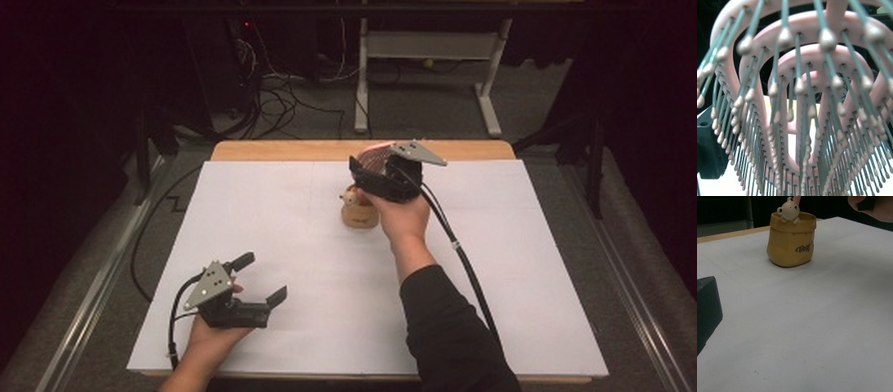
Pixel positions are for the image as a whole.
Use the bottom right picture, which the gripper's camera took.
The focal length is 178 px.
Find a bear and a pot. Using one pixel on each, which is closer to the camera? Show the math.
Bear: at (788, 210), depth ≈ 24.9 cm
Pot: at (791, 239), depth ≈ 27.9 cm
Depths: 24.9 < 27.9
Closer to the camera: bear
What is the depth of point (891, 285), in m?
0.287
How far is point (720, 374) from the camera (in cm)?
14.4
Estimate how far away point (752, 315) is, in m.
0.203
